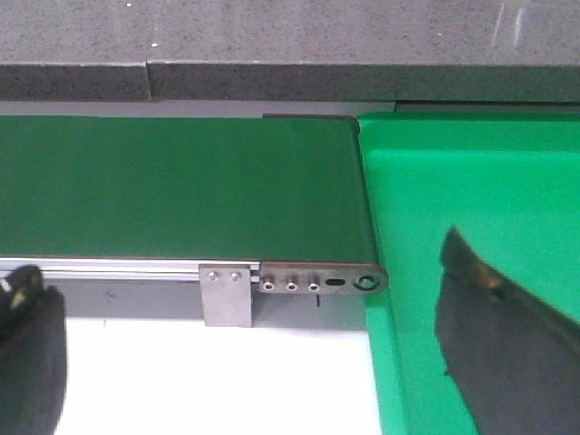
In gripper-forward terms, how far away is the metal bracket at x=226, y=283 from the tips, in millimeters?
Around 230 mm forward.
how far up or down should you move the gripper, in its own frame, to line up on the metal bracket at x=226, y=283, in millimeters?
Move the gripper 151 mm down.
